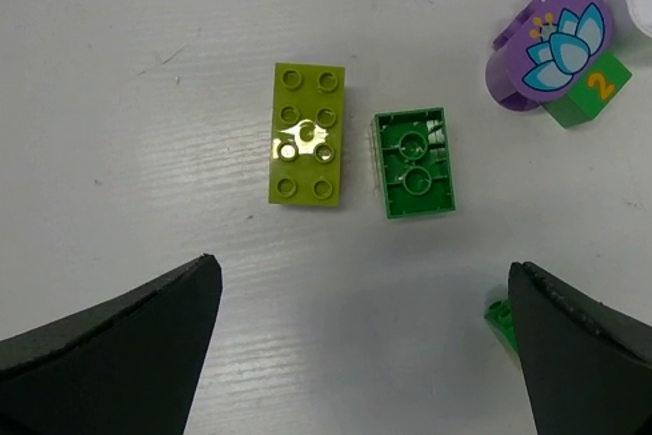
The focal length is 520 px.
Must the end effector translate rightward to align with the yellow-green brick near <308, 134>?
No.
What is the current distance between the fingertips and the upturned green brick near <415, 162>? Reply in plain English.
It measures 0.102 m.
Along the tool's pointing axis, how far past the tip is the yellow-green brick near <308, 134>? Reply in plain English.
The yellow-green brick near <308, 134>: 0.092 m.
